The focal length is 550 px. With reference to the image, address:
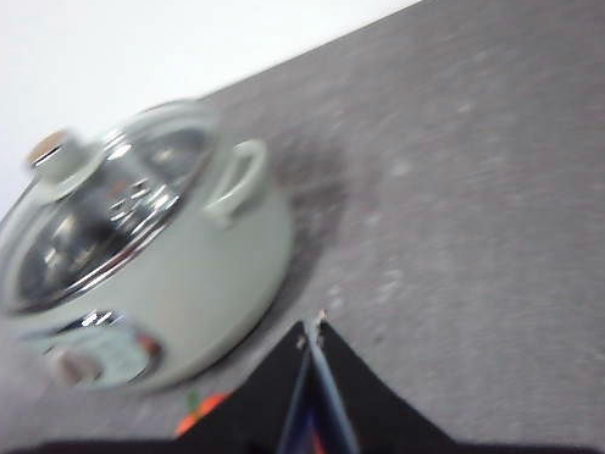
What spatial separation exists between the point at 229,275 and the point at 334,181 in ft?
0.598

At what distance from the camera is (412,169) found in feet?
1.636

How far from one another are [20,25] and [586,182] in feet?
2.784

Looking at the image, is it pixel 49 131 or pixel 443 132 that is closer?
pixel 443 132

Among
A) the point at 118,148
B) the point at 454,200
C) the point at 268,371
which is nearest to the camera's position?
the point at 268,371

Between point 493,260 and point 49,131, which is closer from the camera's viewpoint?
point 493,260

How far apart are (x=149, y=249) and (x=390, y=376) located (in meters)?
0.181

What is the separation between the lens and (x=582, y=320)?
1.053 ft

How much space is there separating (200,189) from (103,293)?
3.78 inches

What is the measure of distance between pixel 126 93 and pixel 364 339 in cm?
71.0

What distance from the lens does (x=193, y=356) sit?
1.368ft

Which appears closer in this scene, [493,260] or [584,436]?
[584,436]

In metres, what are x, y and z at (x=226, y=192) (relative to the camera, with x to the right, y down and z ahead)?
(-0.056, -0.026, 0.408)

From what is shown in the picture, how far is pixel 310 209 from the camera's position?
1.759 feet

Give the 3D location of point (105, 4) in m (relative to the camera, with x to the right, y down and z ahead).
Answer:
(-0.289, -0.327, 0.818)

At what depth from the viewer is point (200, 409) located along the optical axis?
0.386m

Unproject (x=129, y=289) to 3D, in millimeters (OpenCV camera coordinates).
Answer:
(-116, 42, 374)

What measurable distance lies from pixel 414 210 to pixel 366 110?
191 mm

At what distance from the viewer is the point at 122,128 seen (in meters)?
0.521

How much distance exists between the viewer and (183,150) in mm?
522

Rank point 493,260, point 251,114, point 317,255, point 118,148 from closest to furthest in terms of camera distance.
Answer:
1. point 493,260
2. point 317,255
3. point 118,148
4. point 251,114

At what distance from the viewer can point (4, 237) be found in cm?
50.7

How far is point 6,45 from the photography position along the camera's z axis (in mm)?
899
